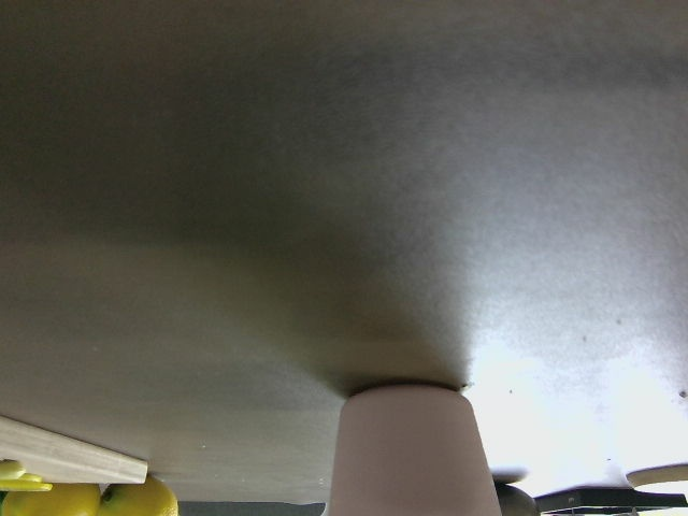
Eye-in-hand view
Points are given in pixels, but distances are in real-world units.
pixel (339, 307) distance from pixel (274, 401) ... 0.112 metres
depth to pixel (131, 301) ... 0.134 metres
which farther pixel (505, 407) vs pixel (60, 61) ... Pixel (505, 407)
d(pixel (60, 61), pixel (131, 301)) ... 0.080 metres
pixel (244, 366) camera distance ... 0.184 metres
depth at pixel (339, 307) ... 0.137 metres
depth to pixel (79, 199) ... 0.093 metres
pixel (274, 401) depth from viewpoint ... 0.231 metres
